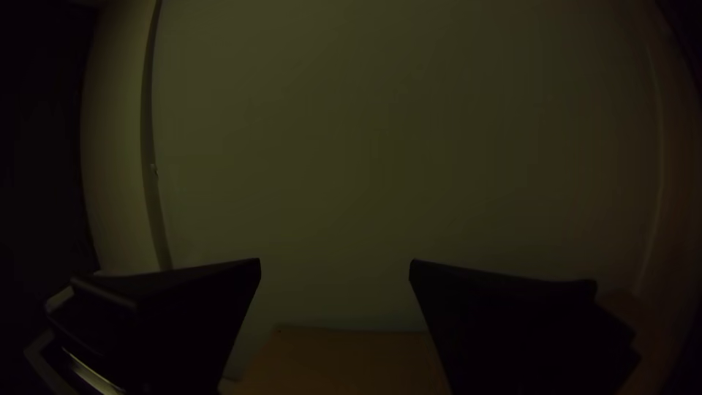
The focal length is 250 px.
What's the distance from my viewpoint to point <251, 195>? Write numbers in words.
fifty-five centimetres
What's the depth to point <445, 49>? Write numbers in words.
forty-one centimetres
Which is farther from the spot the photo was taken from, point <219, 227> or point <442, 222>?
point <219, 227>
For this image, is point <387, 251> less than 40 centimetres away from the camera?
nope
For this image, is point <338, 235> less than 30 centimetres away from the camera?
nope
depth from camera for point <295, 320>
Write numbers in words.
fifty-nine centimetres
